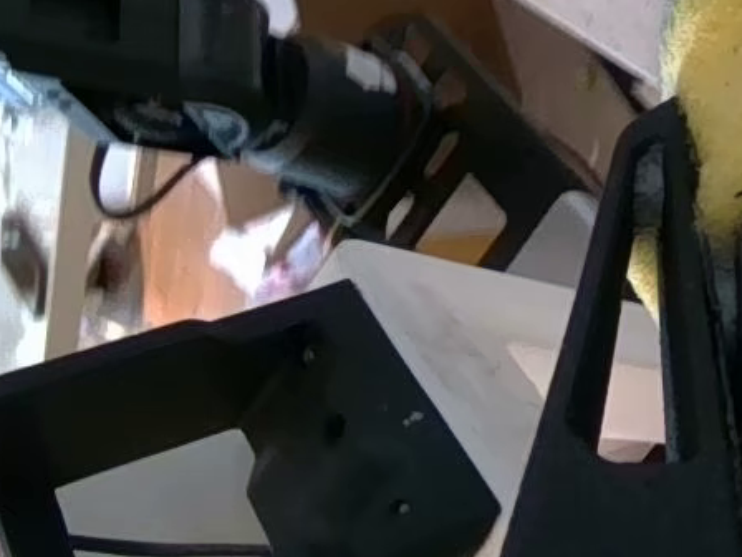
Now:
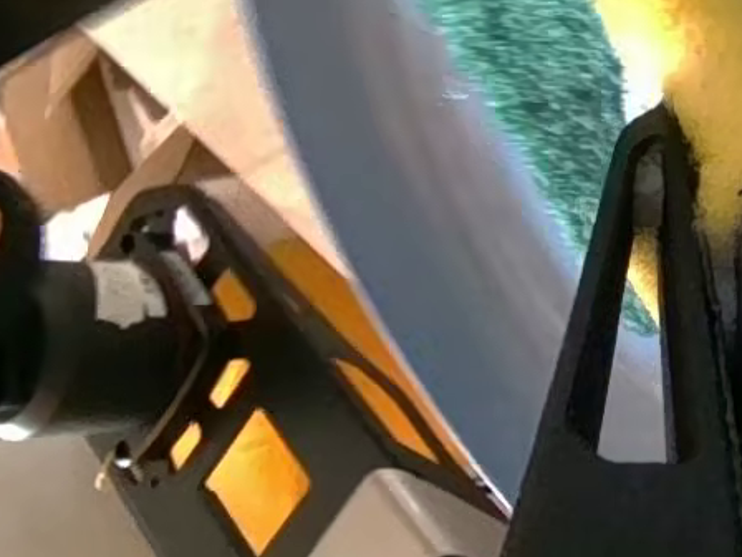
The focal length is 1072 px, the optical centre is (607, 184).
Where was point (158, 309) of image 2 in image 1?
[390, 87]
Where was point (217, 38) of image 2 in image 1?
out of view
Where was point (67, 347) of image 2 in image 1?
[324, 92]
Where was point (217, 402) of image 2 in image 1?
[430, 173]
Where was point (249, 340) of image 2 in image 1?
[460, 121]
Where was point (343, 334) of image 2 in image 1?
[538, 116]
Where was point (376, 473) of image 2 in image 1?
[564, 198]
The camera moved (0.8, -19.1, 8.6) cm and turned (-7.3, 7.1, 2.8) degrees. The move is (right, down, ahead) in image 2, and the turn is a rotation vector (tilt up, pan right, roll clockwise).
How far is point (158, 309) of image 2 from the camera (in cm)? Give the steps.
In image 1: (390, 87)
Lens distortion: small
Corrected for the turn = (390, 87) rotated by (7.3, -7.1, -2.8) degrees = (233, -44)
Parallax in y = -44 − 309 = -353 px
Pixels from centre = -44 − 184 = -228 px
Depth = (focal length × move down − pixels from centre × move ahead) / parallax = (1072 × (-19.1) − (-228) × 8.6) / (-353) = (-20475.2 − (-1960.8)) / (-353) = -18514.4 / (-353) = 52.4 cm
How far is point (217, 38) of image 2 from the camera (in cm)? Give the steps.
In image 1: out of view, so can't triangulate
Depth by eye ≈ 48.1 cm
